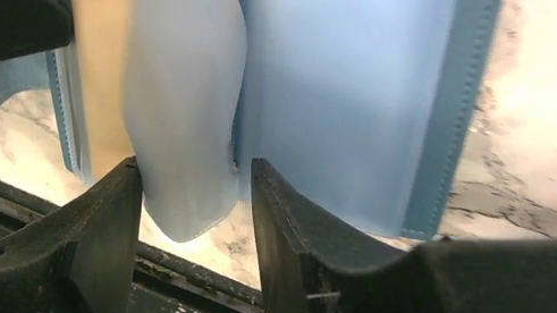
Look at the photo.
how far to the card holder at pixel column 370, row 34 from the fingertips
2.8 in

